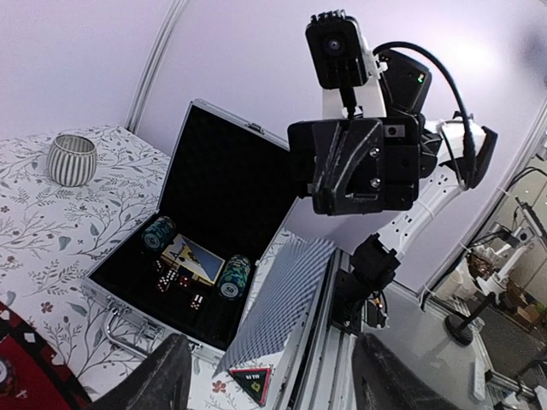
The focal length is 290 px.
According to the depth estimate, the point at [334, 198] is 14.1 cm from the camera.
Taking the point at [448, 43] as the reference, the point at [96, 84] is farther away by 8.9 cm.
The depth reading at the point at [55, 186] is 43.6 cm.
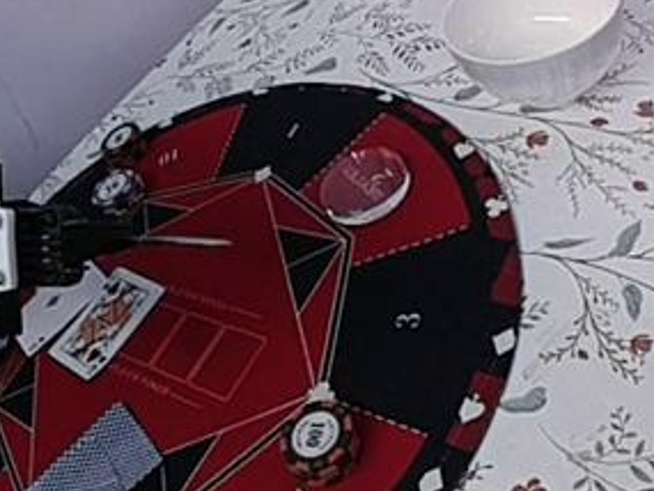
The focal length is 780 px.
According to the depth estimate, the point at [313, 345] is 45.1 cm from the camera.
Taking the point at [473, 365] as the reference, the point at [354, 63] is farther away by 22.6 cm.
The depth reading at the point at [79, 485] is 44.7 cm.
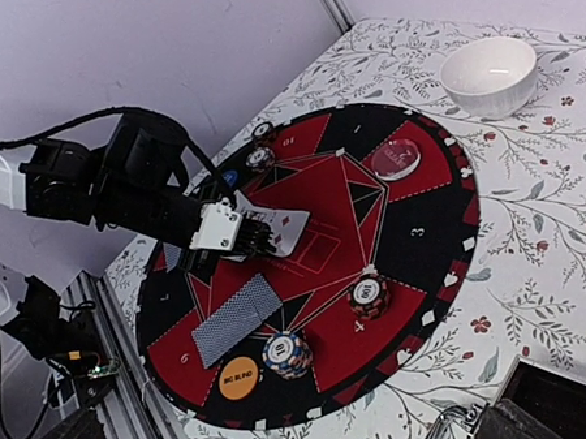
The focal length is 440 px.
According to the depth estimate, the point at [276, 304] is 47.9 cm from the camera.
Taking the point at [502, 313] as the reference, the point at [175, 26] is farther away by 36.9 cm.
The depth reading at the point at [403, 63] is 66.1 cm.
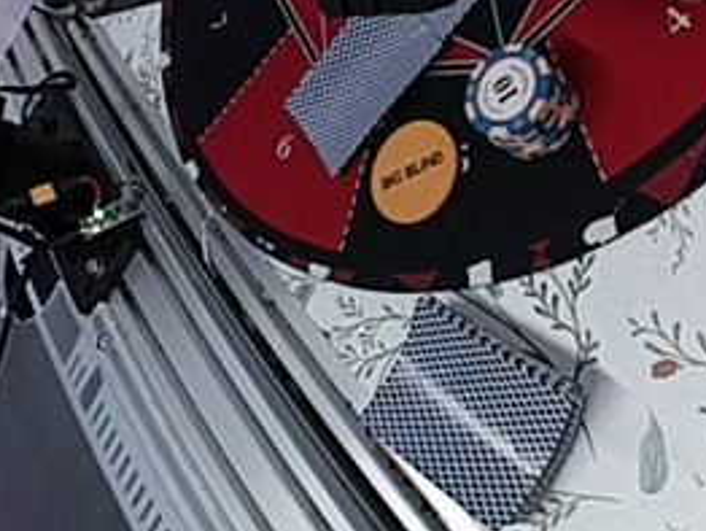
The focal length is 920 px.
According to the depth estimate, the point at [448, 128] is 41.2 cm from the camera.
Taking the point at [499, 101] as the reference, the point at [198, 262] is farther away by 15.3 cm.
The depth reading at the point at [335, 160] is 44.9 cm.
